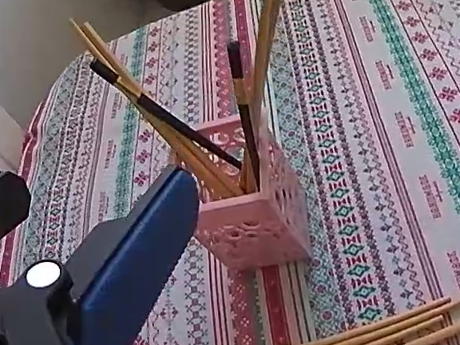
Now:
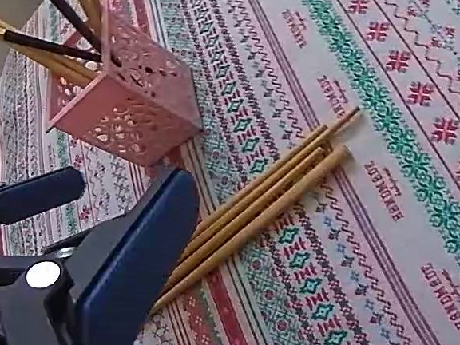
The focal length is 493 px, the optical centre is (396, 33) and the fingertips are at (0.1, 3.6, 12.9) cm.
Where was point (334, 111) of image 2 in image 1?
[459, 287]
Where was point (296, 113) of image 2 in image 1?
[420, 277]
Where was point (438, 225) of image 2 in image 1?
out of view
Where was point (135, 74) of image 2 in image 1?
[278, 197]
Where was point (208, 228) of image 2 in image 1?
out of view
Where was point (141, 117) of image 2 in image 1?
[262, 235]
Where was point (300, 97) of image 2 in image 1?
[427, 264]
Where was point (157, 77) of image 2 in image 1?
[288, 200]
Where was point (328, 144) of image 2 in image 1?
[448, 315]
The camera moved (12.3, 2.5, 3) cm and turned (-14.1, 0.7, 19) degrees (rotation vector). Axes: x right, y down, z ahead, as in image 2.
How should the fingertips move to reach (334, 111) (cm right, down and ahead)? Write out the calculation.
Same point in image 1: (459, 287)
Lens distortion: too large to triangulate
Depth by eye: about 31.4 cm
Right of the camera = (x - centre x) * depth / focal length = (334 - 396) * 31.4 / 493 = -3.9 cm
Down from the camera = (y - centre y) * depth / focal length = (111 - 33) * 31.4 / 493 = 5.0 cm
From the fingertips = (right, down, depth) - fingertips = (-3.9, 5.0, 31.4) - (0.1, 3.6, 12.9) = (-4.0, 1.4, 18.5) cm
Between the fingers? no
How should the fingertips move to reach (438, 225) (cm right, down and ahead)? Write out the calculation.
Same point in image 1: out of view, so can't triangulate
Depth by eye: about 25.4 cm
Right of the camera: about 2.2 cm
Down from the camera: about 10.5 cm
From the fingertips = (right, down, depth) - fingertips = (2.2, 10.5, 25.4) - (0.1, 3.6, 12.9) = (2.1, 6.9, 12.5) cm
Between the fingers? no
